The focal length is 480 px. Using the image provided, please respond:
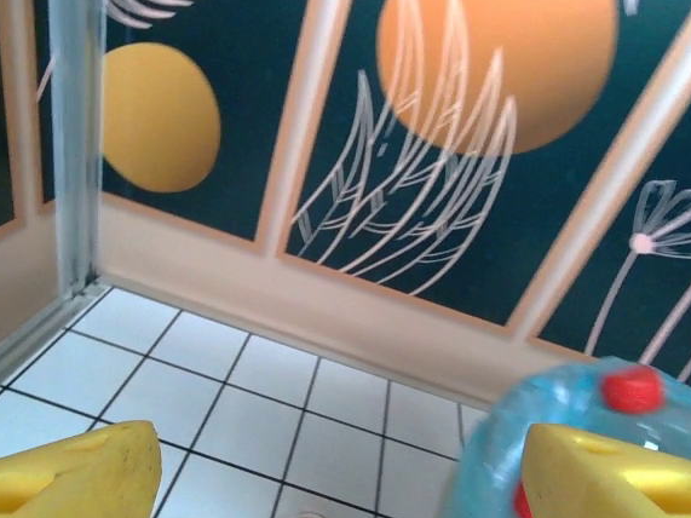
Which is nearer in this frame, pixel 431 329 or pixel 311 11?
pixel 311 11

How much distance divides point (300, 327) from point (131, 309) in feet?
0.752

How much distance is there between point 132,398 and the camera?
50.6 centimetres

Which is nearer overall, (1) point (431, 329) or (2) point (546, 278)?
(2) point (546, 278)

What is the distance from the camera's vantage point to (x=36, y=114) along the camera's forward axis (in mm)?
518

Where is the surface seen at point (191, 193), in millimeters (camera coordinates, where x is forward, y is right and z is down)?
(612, -197, -84)

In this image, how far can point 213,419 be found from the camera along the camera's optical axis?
51.5 centimetres

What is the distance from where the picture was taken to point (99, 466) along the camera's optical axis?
71 millimetres

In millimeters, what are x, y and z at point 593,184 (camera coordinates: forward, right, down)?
(533, 273, -82)

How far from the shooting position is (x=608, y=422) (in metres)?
0.264

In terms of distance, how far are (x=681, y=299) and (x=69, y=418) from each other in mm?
701

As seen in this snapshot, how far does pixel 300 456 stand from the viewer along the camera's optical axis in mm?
508

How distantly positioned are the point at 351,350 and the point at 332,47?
393 mm

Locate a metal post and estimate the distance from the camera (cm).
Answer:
[76,136], 56.9 cm

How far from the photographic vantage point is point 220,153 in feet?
1.904

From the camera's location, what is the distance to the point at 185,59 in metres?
0.535

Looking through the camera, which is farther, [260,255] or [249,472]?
[260,255]

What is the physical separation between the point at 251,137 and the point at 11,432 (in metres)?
0.391
